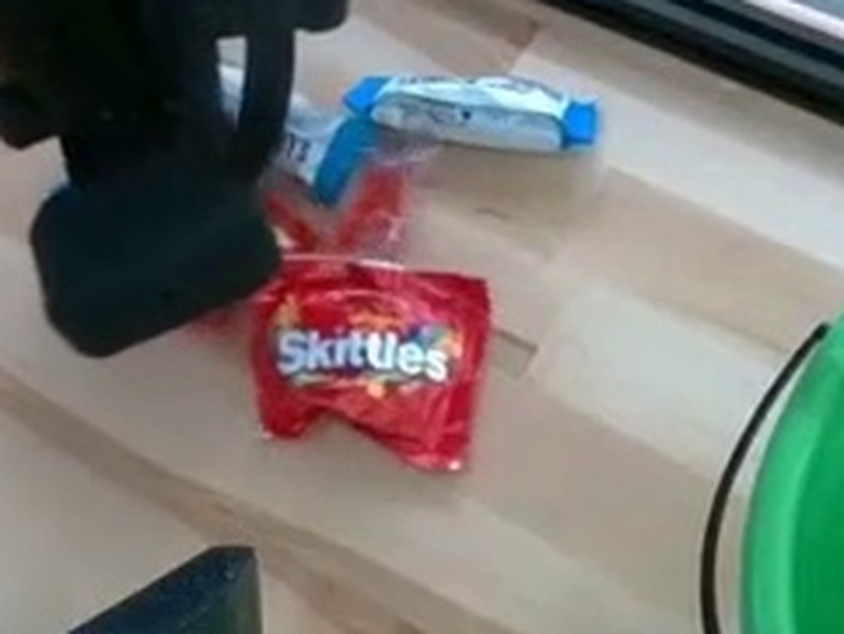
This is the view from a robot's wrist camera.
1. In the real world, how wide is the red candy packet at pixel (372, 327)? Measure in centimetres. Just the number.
7.7
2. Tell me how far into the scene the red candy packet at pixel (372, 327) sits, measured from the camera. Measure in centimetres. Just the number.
38.1
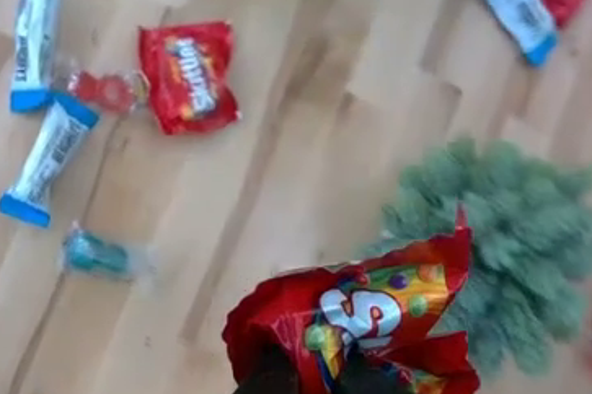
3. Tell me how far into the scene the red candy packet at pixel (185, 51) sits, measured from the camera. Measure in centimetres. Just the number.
36.9
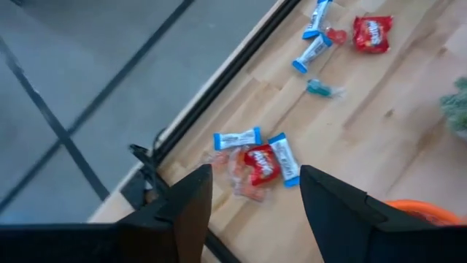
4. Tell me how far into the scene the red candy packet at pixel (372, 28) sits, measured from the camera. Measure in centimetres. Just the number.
43.7
